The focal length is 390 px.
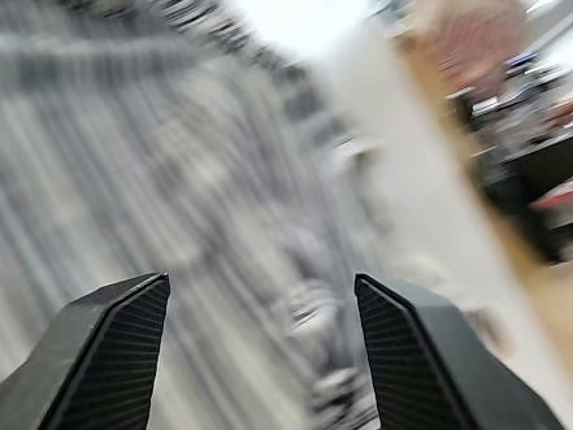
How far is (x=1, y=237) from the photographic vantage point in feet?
0.437

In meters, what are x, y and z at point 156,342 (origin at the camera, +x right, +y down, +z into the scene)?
(-0.032, 0.031, 0.092)

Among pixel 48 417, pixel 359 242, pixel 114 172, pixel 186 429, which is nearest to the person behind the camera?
pixel 48 417

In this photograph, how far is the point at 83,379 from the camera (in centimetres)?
5.7

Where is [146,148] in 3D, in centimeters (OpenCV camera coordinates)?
(-7.1, -3.3, 20.2)

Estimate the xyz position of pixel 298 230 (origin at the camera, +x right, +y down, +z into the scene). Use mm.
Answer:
(7, 10, 240)

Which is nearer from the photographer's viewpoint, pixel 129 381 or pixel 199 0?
pixel 129 381

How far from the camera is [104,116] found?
0.647ft

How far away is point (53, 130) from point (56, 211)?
4.2cm

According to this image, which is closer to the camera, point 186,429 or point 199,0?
point 186,429

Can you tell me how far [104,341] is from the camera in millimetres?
64

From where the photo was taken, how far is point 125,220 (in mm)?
170

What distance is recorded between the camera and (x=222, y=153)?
0.235 metres

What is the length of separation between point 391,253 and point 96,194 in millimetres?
220

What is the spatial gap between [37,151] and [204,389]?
0.119 metres

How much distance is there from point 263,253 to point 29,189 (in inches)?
4.29

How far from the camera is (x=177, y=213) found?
0.190 m

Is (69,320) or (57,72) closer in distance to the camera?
(69,320)

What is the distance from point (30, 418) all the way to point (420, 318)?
0.062 metres

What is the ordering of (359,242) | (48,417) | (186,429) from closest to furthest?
(48,417) < (186,429) < (359,242)

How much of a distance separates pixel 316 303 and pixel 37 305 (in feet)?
0.434

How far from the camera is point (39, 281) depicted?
0.132 m

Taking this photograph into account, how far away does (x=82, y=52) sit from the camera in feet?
0.685
